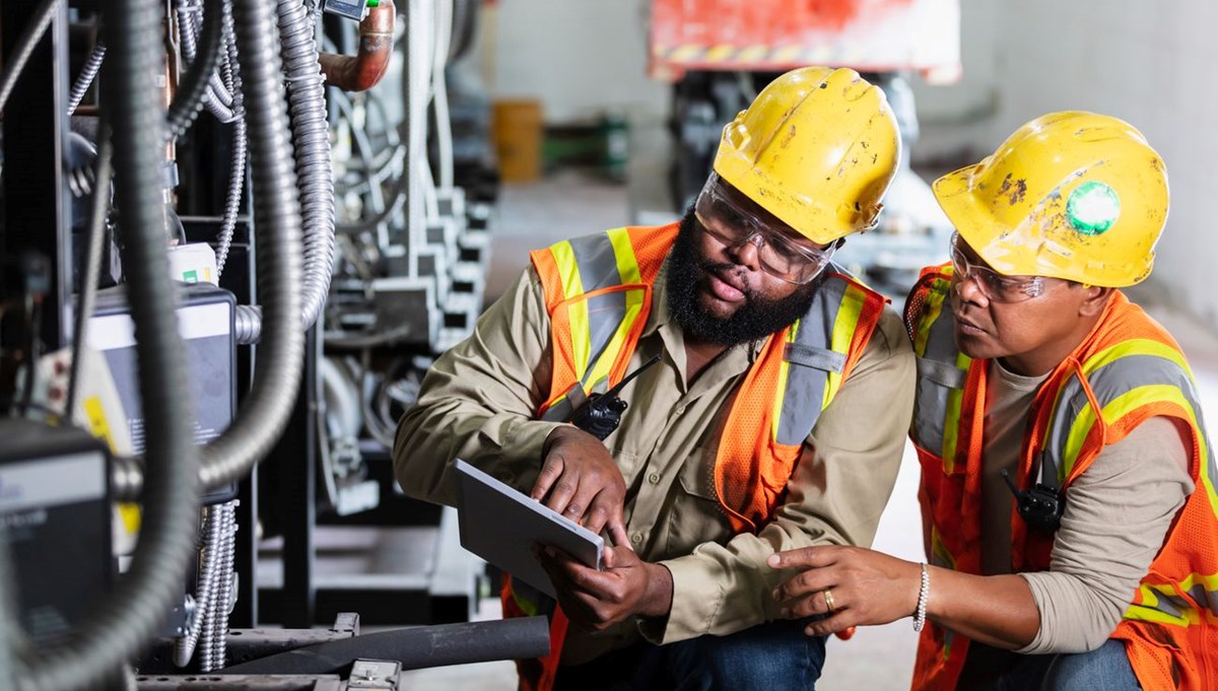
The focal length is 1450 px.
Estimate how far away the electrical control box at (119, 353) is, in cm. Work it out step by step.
Endpoints: (202, 282), (205, 504)
Physical span ≈ 26.0 cm
Span in pixels = √((205 - 202)² + (504 - 282)²) = 222 px
Distance from the camera = focal length × physical span / span in pixels = 1450 × 26.0 / 222 = 169.8 cm
